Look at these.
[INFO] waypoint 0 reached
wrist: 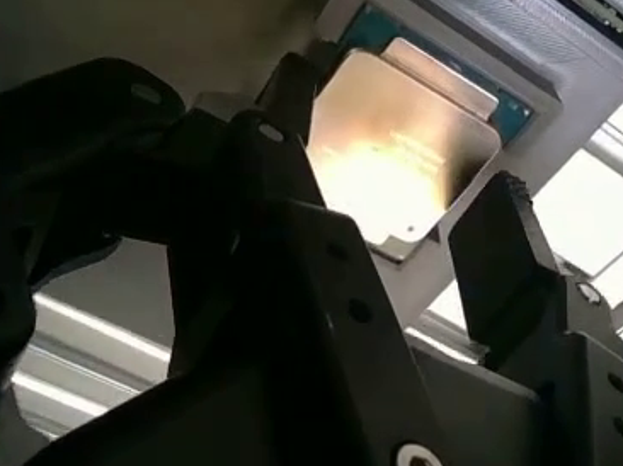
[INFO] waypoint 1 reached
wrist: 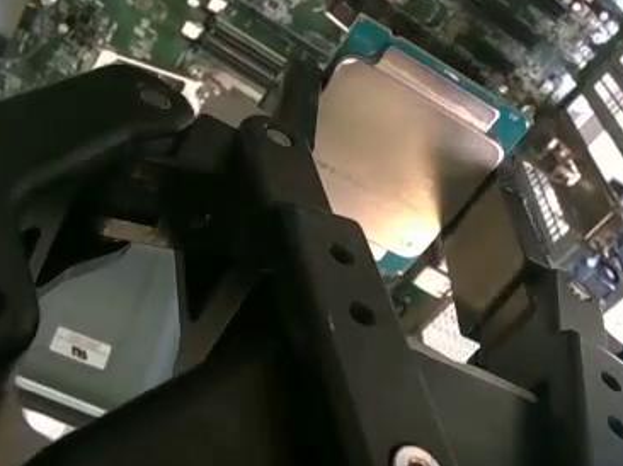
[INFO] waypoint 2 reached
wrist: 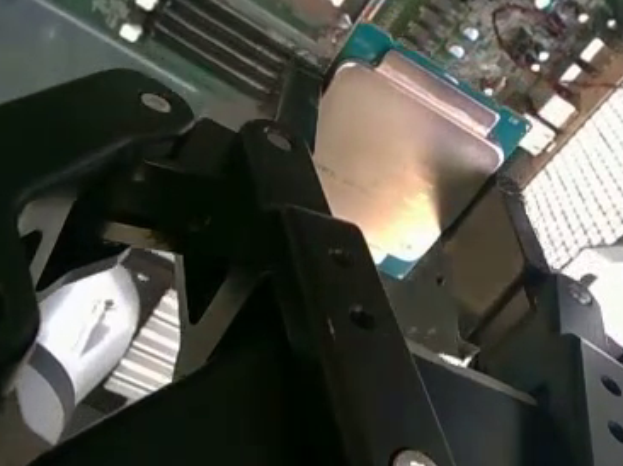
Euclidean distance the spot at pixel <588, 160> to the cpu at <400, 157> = 213 millimeters
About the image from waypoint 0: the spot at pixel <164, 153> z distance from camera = 105 millimeters
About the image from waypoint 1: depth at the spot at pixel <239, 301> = 93 millimeters
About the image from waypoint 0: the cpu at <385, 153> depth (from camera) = 146 millimeters
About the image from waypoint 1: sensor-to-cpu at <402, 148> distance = 143 millimeters
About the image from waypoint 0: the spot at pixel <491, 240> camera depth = 139 millimeters
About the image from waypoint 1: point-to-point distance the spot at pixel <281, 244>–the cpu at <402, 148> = 63 millimeters
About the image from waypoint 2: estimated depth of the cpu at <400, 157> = 144 millimeters
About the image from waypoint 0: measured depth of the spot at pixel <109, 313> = 211 millimeters
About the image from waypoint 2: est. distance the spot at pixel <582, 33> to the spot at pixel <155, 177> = 311 millimeters
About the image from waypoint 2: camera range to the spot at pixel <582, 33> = 343 millimeters
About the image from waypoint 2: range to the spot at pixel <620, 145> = 301 millimeters
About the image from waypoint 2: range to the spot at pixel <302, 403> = 74 millimeters
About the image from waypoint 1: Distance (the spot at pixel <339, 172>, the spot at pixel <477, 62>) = 260 millimeters
